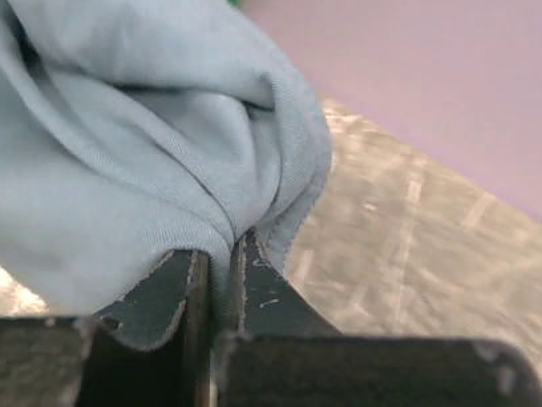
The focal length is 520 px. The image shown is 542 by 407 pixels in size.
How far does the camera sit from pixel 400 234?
0.544m

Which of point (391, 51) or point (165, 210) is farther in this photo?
point (391, 51)

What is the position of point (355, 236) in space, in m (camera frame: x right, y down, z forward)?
(0.084, 0.032, 0.529)

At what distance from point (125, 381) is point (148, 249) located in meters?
0.081

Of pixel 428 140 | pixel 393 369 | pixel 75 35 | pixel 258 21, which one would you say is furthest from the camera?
pixel 428 140

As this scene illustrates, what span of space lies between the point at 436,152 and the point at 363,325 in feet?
0.687

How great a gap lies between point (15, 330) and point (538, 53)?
0.472m

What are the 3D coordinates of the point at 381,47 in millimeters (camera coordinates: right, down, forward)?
(104, -147, 486)

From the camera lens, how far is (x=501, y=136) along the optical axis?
0.518 m

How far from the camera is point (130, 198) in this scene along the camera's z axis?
13.7cm

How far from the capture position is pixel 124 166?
140mm

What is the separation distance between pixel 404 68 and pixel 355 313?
0.781 feet

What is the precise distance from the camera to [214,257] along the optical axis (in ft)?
0.374

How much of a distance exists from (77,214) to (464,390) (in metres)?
0.125

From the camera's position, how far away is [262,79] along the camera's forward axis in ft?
0.480

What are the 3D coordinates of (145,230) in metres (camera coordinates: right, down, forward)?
(-0.031, 0.007, 0.129)

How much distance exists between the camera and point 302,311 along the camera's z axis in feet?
0.278

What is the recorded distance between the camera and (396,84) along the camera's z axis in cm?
51.8

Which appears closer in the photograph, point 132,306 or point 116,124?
point 132,306

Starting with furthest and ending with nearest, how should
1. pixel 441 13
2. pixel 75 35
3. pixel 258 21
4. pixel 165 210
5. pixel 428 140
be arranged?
pixel 428 140, pixel 258 21, pixel 441 13, pixel 75 35, pixel 165 210

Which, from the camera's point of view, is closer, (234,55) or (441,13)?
(234,55)

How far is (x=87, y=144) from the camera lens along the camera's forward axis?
0.144 m

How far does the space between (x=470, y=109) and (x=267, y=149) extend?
0.413 m
